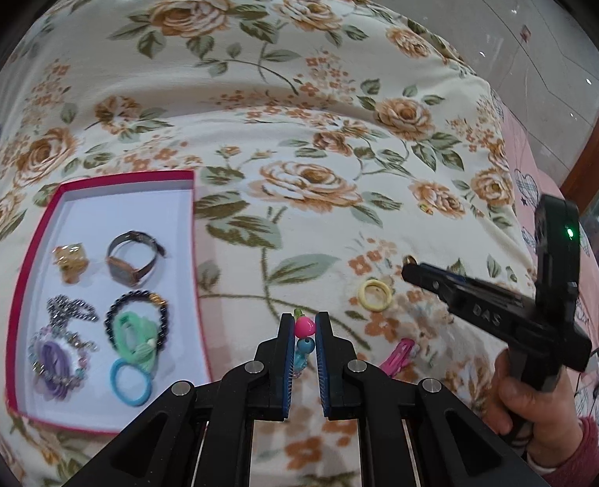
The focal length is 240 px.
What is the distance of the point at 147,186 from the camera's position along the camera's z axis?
0.27 metres

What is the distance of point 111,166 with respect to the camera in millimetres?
289

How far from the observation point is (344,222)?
307mm

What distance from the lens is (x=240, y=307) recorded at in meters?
0.21

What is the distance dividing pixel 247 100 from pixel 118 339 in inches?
18.72

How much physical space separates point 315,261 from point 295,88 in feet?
1.31

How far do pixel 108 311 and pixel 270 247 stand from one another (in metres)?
0.18

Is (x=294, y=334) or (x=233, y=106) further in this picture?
(x=233, y=106)

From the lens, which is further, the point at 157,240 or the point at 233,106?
the point at 233,106

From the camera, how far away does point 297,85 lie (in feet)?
1.44

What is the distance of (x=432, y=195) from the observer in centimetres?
42.4

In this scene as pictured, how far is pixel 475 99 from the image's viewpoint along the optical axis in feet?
1.65

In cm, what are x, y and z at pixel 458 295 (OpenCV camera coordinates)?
(10.3, 3.2, 12.9)

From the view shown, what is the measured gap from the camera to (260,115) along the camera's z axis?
0.44 metres

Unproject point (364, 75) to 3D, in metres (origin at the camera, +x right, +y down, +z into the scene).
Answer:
(0.156, -0.417, 0.475)

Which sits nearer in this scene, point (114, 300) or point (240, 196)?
point (114, 300)

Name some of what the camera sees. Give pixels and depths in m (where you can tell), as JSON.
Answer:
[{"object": "flowered bedspread", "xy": [301, 109], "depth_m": 0.477}, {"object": "yellow ring", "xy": [374, 295]}, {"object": "red box", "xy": [47, 226]}]

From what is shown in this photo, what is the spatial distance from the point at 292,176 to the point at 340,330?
22.9 centimetres
